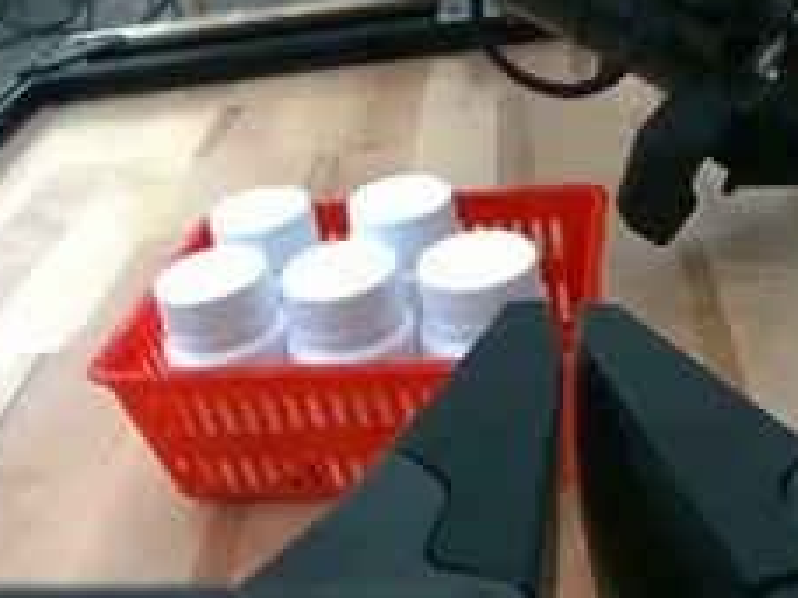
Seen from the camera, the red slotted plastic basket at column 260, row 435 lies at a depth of 34 cm.
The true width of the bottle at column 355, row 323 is 3 cm.
